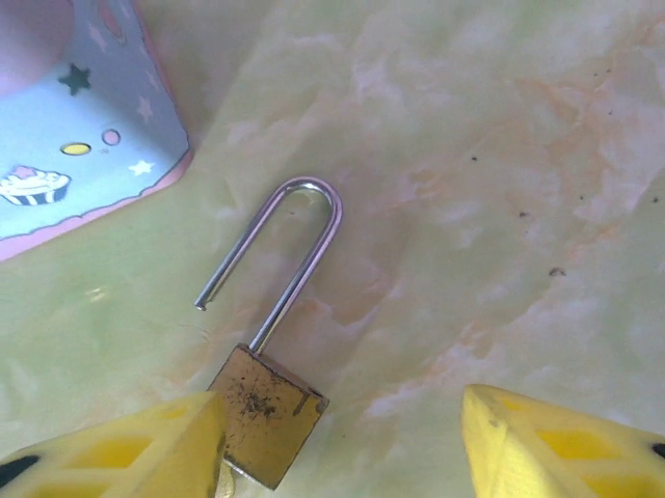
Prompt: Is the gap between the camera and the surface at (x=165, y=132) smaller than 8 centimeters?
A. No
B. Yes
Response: A

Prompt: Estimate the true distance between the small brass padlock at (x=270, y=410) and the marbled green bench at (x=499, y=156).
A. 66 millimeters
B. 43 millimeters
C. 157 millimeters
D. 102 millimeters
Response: D

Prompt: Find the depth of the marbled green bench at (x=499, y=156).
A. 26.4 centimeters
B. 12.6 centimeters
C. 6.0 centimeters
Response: B

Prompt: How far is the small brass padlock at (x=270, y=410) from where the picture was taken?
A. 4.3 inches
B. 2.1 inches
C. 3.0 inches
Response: A

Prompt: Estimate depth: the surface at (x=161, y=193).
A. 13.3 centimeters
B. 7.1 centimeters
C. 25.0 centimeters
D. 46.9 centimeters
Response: A

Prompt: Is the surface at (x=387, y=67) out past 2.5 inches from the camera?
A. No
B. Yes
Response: B

